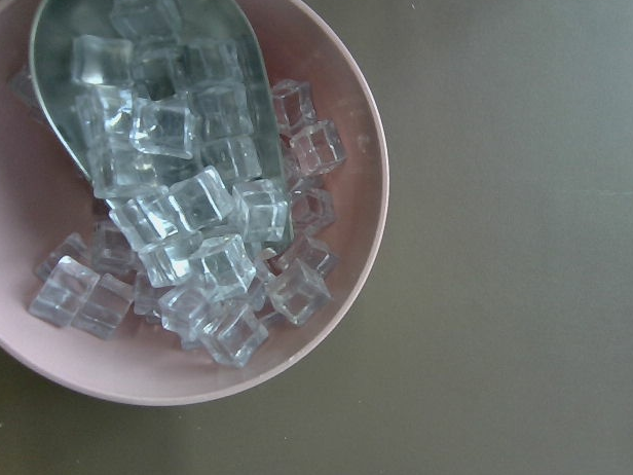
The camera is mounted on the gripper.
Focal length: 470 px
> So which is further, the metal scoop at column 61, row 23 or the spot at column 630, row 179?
the spot at column 630, row 179
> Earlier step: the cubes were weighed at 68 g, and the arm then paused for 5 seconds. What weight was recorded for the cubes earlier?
68 g
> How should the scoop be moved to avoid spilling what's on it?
Slowly, keeping it level
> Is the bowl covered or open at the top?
Open
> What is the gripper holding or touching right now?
No gripper is visible
